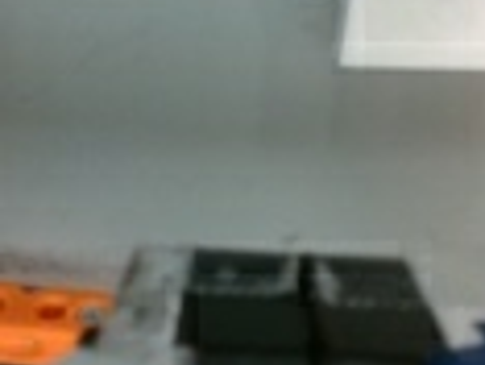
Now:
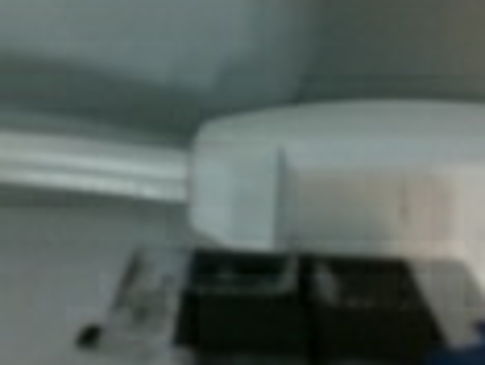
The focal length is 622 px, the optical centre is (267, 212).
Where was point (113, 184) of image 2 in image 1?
out of view
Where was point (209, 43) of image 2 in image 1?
out of view
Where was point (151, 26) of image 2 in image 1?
out of view
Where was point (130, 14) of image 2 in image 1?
out of view
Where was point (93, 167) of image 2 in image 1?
out of view
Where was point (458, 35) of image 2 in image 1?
out of view
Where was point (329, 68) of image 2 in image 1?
out of view
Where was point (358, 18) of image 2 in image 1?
out of view
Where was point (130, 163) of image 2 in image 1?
out of view
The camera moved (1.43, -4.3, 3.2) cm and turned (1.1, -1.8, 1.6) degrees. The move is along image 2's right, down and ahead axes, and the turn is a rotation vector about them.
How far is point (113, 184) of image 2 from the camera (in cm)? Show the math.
Same point in image 1: out of view, so can't triangulate
Depth by eye ~ 7.7 cm
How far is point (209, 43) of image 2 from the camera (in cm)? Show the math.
Same point in image 1: out of view, so can't triangulate
Depth by eye ~ 8.0 cm
